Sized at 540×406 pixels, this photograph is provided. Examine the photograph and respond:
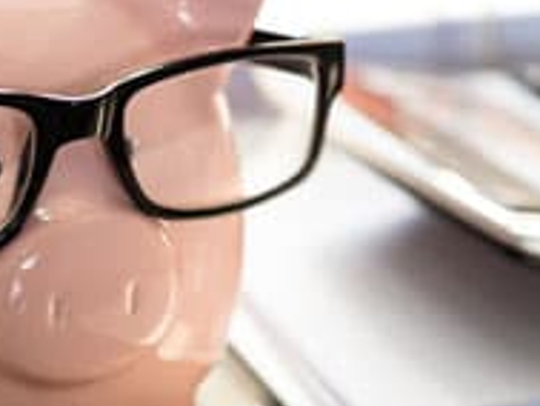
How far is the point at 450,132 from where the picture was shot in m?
0.53

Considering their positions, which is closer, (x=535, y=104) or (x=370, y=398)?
(x=370, y=398)

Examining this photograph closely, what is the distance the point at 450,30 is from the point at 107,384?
0.34m

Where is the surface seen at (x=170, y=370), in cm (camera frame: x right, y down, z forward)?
(-2, 3, 35)

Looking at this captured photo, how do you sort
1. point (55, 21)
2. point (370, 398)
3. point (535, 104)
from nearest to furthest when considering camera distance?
point (55, 21) < point (370, 398) < point (535, 104)

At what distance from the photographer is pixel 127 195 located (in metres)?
0.33

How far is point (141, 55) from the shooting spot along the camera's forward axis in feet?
1.08

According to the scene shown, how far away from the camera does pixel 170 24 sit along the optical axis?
0.33 metres

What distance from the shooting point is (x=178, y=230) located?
0.34 m

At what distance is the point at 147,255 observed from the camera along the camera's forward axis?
327 millimetres

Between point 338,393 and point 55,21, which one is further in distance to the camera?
point 338,393

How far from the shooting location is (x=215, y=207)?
34 cm

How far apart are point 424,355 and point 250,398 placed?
4 cm

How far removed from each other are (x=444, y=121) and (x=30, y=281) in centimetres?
25

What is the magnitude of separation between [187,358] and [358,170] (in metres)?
0.24

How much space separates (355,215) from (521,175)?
0.07 m

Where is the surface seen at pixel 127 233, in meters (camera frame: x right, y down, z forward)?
(-0.02, 0.01, 0.33)

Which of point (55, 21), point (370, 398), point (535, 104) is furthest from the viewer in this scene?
point (535, 104)

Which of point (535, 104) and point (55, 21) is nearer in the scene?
point (55, 21)

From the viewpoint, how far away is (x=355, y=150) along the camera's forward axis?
501 millimetres

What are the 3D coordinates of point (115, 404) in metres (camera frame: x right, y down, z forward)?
(-0.03, 0.04, 0.35)

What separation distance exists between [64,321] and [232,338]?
0.51ft

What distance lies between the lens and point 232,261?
35 centimetres
